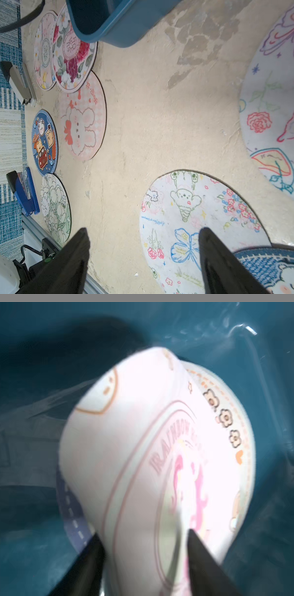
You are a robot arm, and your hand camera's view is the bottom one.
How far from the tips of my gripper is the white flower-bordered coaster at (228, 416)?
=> 12.5 centimeters.
